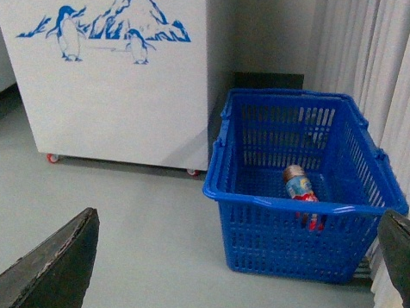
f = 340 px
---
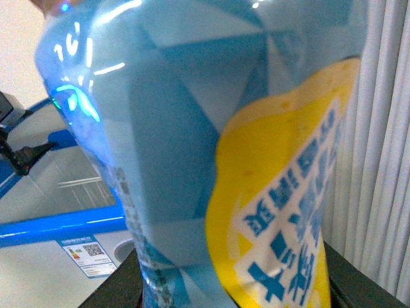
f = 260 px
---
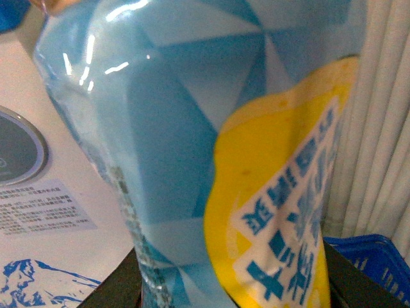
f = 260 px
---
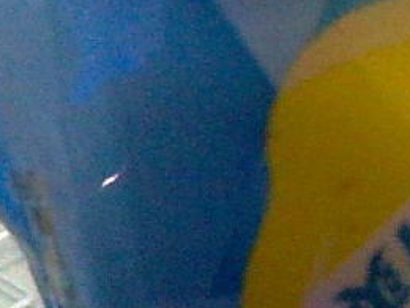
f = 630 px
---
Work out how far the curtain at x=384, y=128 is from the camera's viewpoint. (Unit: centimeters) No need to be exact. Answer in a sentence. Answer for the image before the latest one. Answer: The curtain at x=384, y=128 appears at a camera distance of 38 centimetres.
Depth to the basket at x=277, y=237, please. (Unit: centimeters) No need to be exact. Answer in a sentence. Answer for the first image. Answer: Along the camera's viewing axis, the basket at x=277, y=237 is 64 centimetres out.
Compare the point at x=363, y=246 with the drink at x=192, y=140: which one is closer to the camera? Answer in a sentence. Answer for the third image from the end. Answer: Of the point at x=363, y=246 and the drink at x=192, y=140, the shallower in depth is the drink at x=192, y=140.
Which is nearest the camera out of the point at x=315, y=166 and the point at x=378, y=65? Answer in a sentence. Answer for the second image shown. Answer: Comparing how far the point at x=315, y=166 and the point at x=378, y=65 are from the camera, the nearer is the point at x=315, y=166.
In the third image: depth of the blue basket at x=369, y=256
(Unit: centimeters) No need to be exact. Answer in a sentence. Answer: The distance from the camera to the blue basket at x=369, y=256 is 54 centimetres.
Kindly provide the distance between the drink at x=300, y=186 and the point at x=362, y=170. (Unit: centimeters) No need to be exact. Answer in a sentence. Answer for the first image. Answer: The vector from the drink at x=300, y=186 to the point at x=362, y=170 has a length of 18 centimetres.
